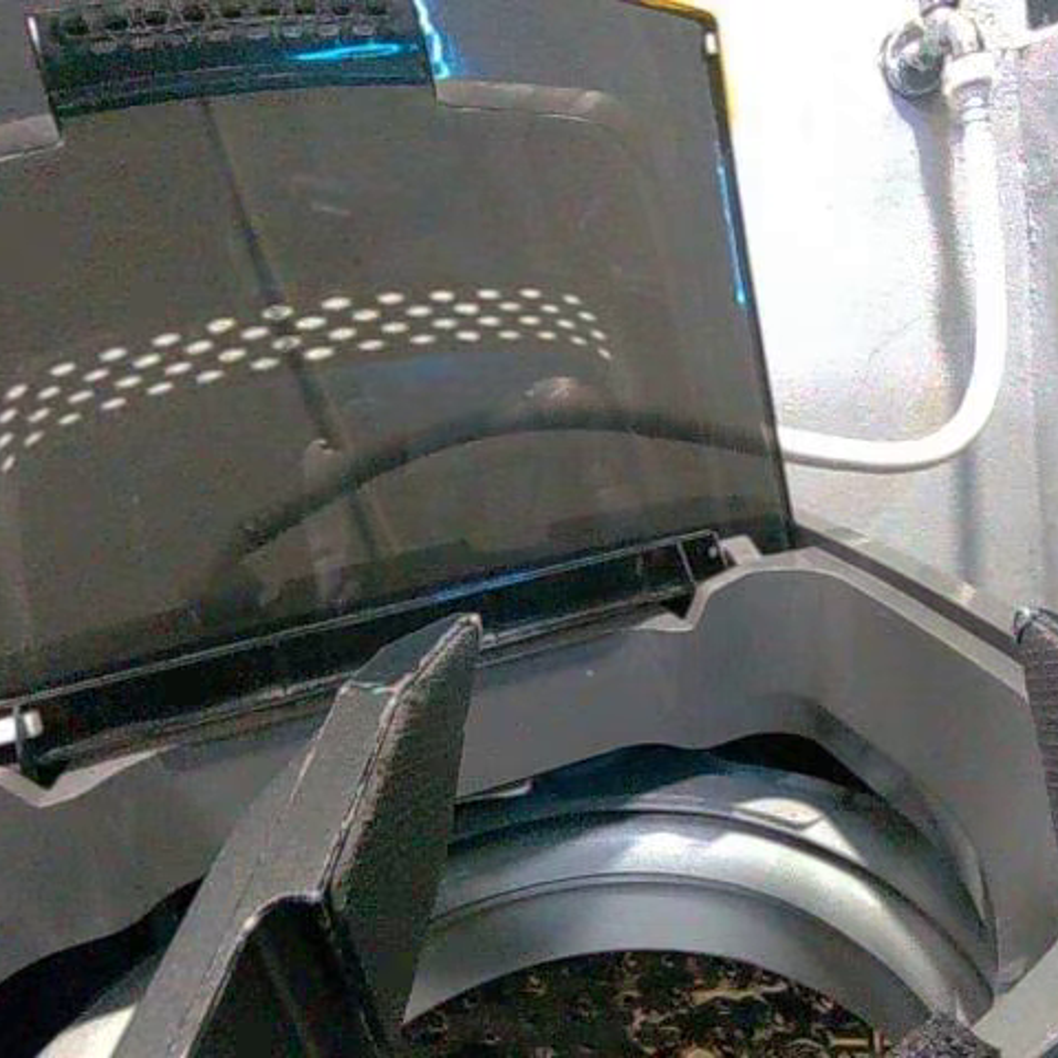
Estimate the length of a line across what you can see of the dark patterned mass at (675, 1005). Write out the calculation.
Physical span ~ 22.3 cm
Opposite edges: (441, 1005), (838, 1005)
Apparent span = 838 - 441 = 397 px
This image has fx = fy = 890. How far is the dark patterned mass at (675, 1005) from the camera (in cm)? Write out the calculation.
Depth = focal length * physical span / apparent span = 890 * 22.3 / 397 = 50.0 cm
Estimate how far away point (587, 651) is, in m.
0.431
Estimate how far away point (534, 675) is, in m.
0.426
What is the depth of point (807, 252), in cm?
65.5
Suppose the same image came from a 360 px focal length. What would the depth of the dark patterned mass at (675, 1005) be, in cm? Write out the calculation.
Depth = focal length * physical span / apparent span = 360 * 22.3 / 397 = 20.2 cm
